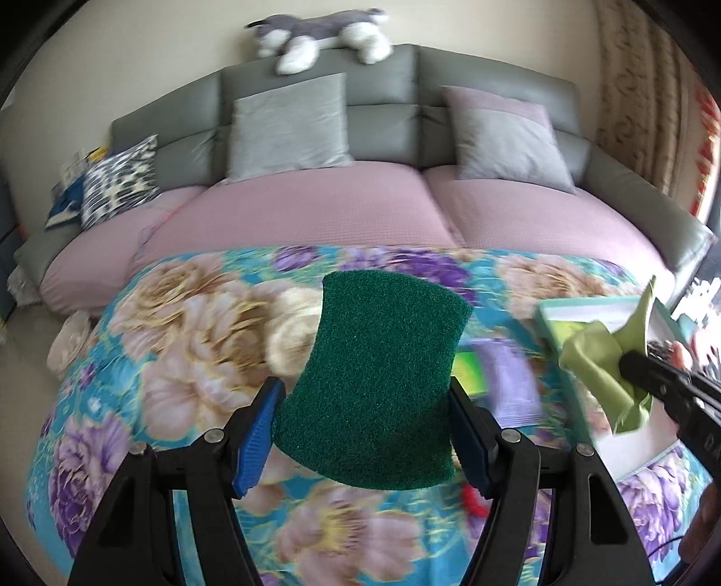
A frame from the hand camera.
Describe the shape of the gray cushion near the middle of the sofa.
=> Roughly square
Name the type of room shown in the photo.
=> A living room
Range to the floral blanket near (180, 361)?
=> The floral blanket near (180, 361) sits about 0.269 metres away.
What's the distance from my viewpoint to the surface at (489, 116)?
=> About 0.621 metres from the camera.
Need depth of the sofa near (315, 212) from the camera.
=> Around 0.518 metres.
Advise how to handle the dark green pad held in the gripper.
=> Grip it firmly by its opposite edges, since it is thin and bends easily.
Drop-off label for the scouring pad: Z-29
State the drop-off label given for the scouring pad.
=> The scouring pad's drop-off label is Z-29.
